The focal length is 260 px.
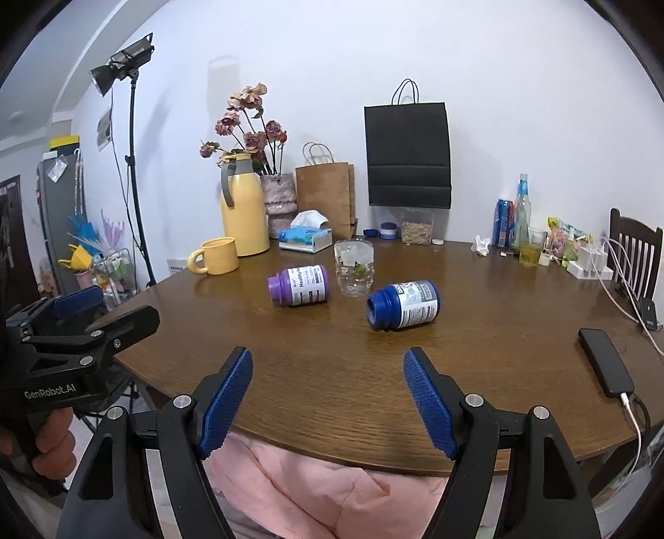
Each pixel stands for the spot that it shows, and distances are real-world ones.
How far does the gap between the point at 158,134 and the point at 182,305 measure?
123.7 centimetres

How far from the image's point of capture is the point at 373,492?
0.150m

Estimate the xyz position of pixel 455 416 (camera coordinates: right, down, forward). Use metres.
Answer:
(0.041, 0.044, 0.067)

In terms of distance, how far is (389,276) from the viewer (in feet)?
1.765

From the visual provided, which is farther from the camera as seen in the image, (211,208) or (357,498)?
(211,208)

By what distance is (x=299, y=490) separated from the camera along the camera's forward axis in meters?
0.175

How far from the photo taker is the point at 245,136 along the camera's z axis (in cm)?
68.8

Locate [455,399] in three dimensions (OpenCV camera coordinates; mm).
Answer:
(44, 42, 75)

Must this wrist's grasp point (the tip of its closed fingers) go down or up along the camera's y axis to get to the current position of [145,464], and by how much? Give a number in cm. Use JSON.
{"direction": "down", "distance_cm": 2.9}

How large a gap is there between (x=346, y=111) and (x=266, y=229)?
1.642ft

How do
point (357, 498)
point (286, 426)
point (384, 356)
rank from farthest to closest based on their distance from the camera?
point (384, 356), point (286, 426), point (357, 498)

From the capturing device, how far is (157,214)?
1243 mm

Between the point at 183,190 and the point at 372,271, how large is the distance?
1156mm

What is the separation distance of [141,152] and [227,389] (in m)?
1.735

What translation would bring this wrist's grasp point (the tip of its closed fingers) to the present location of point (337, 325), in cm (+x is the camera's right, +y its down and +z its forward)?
(1.3, 3.0, 25.0)

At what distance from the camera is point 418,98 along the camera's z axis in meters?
0.650

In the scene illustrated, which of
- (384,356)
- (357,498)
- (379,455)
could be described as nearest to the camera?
(357,498)

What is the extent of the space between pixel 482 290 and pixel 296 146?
0.789m

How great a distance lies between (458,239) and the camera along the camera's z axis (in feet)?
2.640

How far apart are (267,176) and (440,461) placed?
2.897ft

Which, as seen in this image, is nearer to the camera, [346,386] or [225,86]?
[346,386]

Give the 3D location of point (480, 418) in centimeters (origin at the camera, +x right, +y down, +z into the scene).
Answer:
(4.8, 4.4, 6.2)

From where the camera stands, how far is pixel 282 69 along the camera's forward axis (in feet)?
2.400

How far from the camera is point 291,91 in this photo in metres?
0.768

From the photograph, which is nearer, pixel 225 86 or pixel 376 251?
pixel 376 251

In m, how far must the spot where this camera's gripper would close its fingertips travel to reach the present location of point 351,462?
0.131

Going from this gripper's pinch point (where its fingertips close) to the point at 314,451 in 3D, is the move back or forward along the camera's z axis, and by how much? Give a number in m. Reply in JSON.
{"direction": "forward", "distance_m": 0.061}
